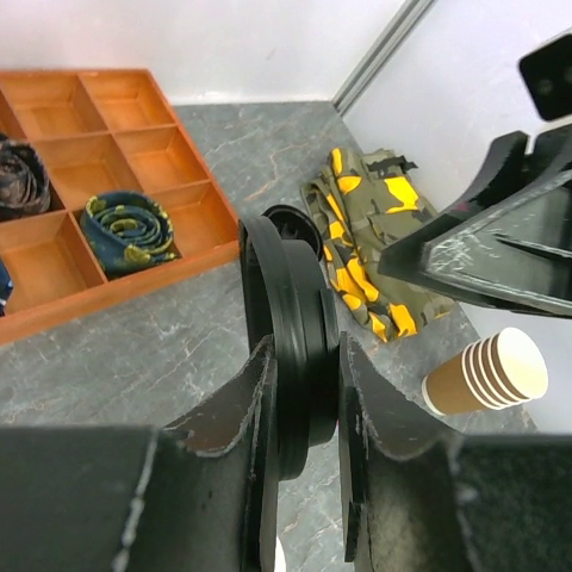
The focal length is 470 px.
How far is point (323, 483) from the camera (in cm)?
51.1
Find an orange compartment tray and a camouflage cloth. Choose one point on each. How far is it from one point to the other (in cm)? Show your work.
Orange compartment tray: at (104, 130), depth ≈ 52.1 cm
Camouflage cloth: at (364, 203), depth ≈ 70.2 cm
Difference across the image ≈ 31.3 cm
Depth difference = 70.2 - 52.1 = 18.1 cm
Distance = sqrt(difference across the image^2 + depth difference^2) = sqrt(31.3^2 + 18.1^2) = 36.2 cm
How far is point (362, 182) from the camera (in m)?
0.713
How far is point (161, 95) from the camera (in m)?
0.577
